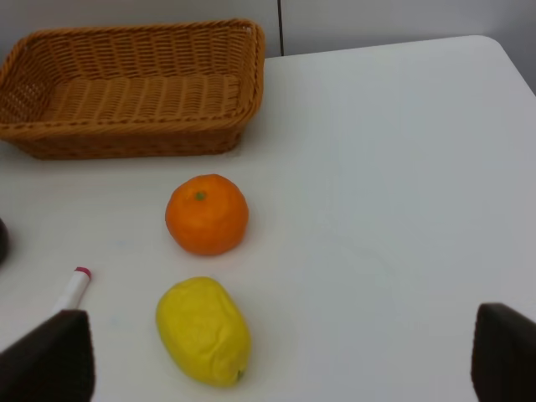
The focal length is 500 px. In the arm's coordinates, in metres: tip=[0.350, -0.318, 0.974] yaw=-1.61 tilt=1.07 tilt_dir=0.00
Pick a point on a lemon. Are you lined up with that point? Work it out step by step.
Lemon: at (203, 329)
Where the gripper would land if lowered straight down: below the image
Gap right in the image ≈ -0.063 m
Gap up in the image ≈ 0.100 m
Image right, in the arm's axes = (cos(yaw), sin(yaw)) = (cos(-1.61), sin(-1.61)) = (-0.039, -0.999)
Image up, in the arm's axes = (-sin(yaw), cos(yaw)) = (0.999, -0.039)
Move = gap right * image right + gap up * image up = -0.063 * (-0.039, -0.999) + 0.100 * (0.999, -0.039) = (0.102, 0.059) m
New position = tip + move = (0.350, -0.318) + (0.102, 0.059) = (0.452, -0.259) m
Length of the move = sqrt(0.102^2 + 0.059^2) = 0.118 m
Lined up (within 0.02 m)? 0.118 >= 0.02, so no
